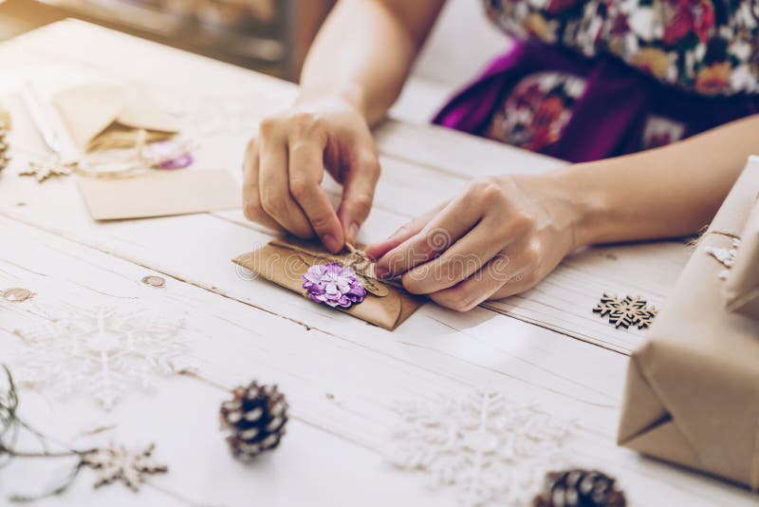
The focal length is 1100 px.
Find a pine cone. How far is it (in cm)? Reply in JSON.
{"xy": [254, 420], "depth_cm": 54.1}
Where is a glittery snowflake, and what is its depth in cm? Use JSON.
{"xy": [102, 351], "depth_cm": 59.9}
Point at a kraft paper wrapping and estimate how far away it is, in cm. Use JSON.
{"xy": [310, 253], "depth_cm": 69.2}
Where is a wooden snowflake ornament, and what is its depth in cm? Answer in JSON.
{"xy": [626, 311], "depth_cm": 66.6}
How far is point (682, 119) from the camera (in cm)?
84.8
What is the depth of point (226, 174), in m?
0.778
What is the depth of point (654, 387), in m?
0.551
